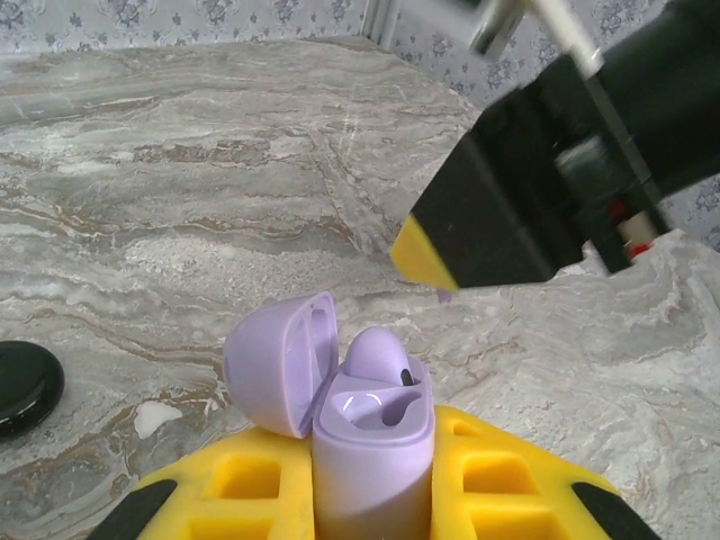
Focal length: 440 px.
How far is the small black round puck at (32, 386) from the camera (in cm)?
20.7
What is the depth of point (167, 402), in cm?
22.8
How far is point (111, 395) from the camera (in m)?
0.222
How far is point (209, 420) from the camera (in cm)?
22.7
